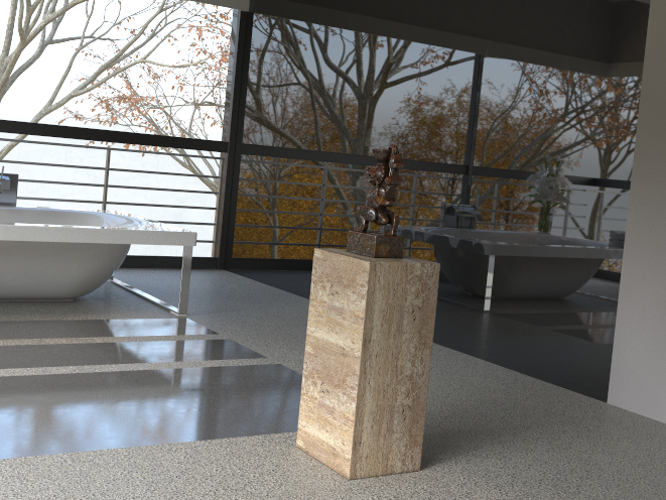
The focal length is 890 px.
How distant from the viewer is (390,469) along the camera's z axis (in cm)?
297

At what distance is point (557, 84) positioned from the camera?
14.9 ft

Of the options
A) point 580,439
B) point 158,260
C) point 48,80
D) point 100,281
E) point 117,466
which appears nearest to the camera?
point 117,466

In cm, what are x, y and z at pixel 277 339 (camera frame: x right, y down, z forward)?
(-31, 49, 494)

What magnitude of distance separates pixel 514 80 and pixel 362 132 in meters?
1.39

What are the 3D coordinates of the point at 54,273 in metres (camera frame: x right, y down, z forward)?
(-1.62, 0.14, 5.15)

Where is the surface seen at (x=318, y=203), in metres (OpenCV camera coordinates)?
(-0.10, -0.33, 6.35)

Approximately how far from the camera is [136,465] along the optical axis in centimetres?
281

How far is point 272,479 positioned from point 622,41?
267 cm

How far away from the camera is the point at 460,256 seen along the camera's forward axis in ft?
16.7

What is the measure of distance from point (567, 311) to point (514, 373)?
459mm

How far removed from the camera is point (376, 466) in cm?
294

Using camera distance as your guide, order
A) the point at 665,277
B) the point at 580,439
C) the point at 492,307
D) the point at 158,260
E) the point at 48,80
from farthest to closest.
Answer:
the point at 48,80 > the point at 158,260 > the point at 492,307 > the point at 665,277 > the point at 580,439

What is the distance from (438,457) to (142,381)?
1.32 m

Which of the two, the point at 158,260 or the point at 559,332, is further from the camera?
the point at 158,260

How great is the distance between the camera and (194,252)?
9.37 m

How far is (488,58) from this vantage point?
4.95m

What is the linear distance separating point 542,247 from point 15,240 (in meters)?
2.76

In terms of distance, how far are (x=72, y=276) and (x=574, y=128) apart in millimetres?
2939

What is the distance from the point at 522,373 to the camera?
470cm

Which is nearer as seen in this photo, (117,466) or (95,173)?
(117,466)

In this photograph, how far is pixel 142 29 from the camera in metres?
19.4

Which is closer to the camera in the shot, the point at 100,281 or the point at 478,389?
the point at 478,389
